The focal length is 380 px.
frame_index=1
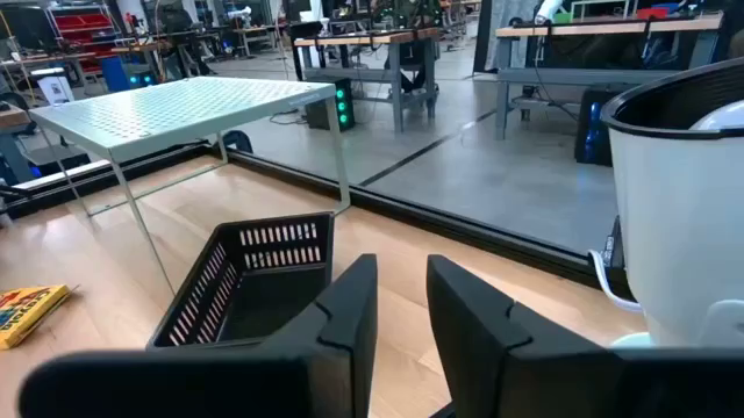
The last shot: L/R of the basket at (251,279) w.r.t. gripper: left
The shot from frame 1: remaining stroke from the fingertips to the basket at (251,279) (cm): 22.1
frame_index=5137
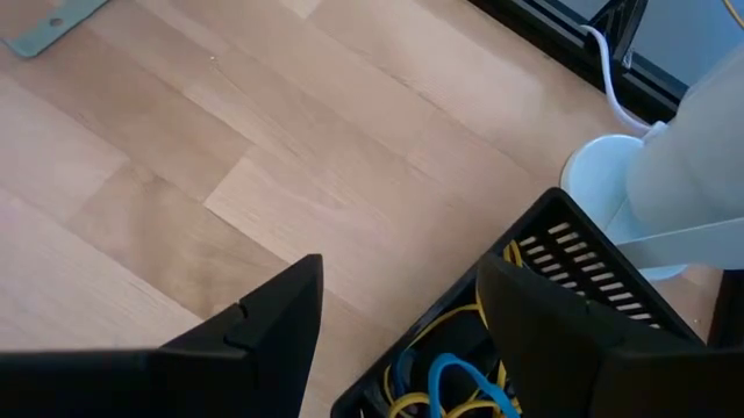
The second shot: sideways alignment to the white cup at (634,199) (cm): right: 14.6
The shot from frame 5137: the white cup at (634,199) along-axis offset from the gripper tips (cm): 11.6
